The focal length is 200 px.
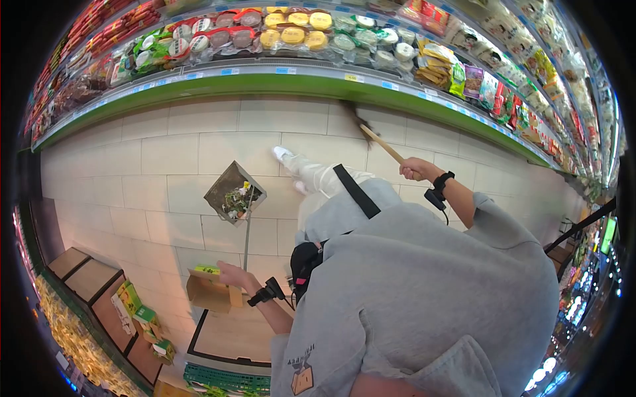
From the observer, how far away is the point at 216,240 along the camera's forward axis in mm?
1414

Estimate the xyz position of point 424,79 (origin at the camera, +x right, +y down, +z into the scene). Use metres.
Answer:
(0.585, -0.702, 0.918)

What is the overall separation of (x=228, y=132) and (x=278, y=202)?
616mm

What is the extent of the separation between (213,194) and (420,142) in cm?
148.0

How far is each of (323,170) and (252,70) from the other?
0.635 m

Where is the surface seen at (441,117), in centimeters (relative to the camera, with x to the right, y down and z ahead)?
(88.4, -62.3, 124.6)

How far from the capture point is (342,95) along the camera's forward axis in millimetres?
1165

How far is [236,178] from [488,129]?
1859mm

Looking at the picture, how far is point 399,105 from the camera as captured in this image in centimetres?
120.1

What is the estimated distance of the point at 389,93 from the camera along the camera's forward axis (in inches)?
43.65

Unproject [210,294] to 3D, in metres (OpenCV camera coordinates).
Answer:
(-0.892, 0.740, 1.321)

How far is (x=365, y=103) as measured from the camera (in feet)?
4.007

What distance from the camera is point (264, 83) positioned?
1.005m

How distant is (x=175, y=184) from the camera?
1.262 meters

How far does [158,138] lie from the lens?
118.1 centimetres

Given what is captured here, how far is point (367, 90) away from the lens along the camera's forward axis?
1101 millimetres

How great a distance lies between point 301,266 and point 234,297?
1.289 metres

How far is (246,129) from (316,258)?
1.157 meters
